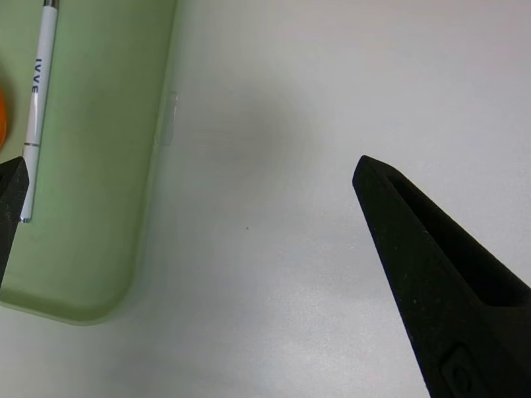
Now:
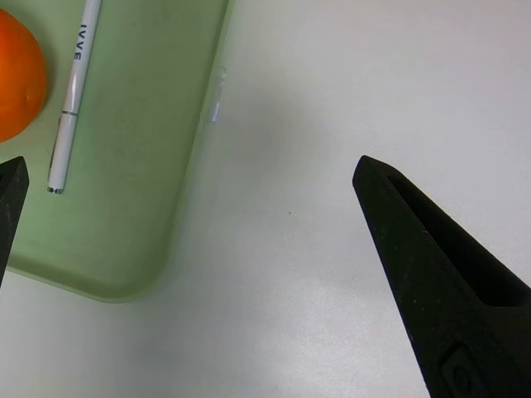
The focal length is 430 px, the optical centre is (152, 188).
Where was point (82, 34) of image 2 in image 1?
[37, 68]
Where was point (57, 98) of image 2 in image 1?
[19, 130]
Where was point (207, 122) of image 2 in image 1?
[163, 144]
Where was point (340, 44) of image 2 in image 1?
[282, 61]
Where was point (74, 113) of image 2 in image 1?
[36, 144]
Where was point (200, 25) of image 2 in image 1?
[150, 52]
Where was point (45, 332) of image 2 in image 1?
[24, 359]
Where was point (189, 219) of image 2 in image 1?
[153, 238]
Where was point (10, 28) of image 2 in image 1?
out of view
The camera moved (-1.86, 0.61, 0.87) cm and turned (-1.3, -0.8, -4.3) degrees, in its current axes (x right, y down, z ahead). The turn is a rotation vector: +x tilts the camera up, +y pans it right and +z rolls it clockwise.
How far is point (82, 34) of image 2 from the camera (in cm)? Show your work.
Same point in image 1: (37, 68)
Lens distortion: small
With the camera's turn undone = (37, 68) rotated by (1.3, 0.8, 4.3) degrees = (52, 50)
Parallax in x = 52 - 82 = -30 px
Pixels from centre = 52 - 152 = -100 px
Depth = (focal length * move right - pixels from centre * move ahead) / parallax = (430 * (-1.86) - (-100) * 0.87) / (-30) = (-799.8 - (-87)) / (-30) = -712.8 / (-30) = 23.8 cm
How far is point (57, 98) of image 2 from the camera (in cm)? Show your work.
Same point in image 1: (19, 130)
Lens distortion: small
With the camera's turn undone = (19, 130) rotated by (1.3, 0.8, 4.3) degrees = (30, 111)
Parallax in x = 30 - 57 = -27 px
Pixels from centre = 30 - 152 = -122 px
Depth = (focal length * move right - pixels from centre * move ahead) / parallax = (430 * (-1.86) - (-122) * 0.87) / (-27) = (-799.8 - (-106.14)) / (-27) = -693.66 / (-27) = 25.7 cm
